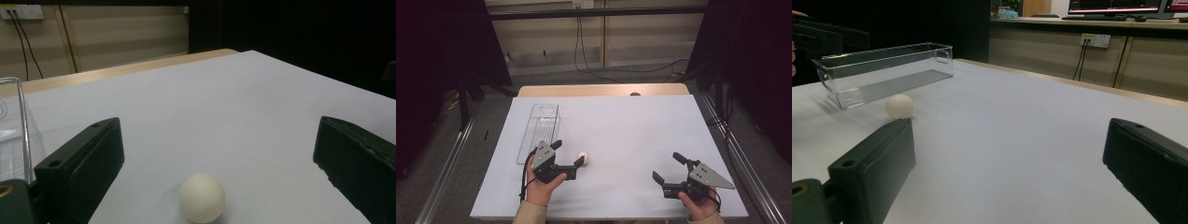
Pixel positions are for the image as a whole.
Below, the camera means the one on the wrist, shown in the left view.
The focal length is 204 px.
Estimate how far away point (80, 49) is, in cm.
131.7
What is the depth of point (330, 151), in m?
0.08
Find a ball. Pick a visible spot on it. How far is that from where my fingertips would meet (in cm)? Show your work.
Where the fingertips would meet: at (215, 125), depth ≈ 11.4 cm
Ball: at (203, 197), depth ≈ 16.0 cm
Forward = object depth − fingertip depth = 16.0 − 11.4 = 4.6 cm
Right of the fingertips ≈ -0.6 cm
Down from the fingertips ≈ 6.0 cm
Straight-line distance = √(forward² + right² + down²) = √(4.6² + (-0.6)² + 6.0²) = 7.6 cm
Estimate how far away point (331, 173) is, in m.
0.08
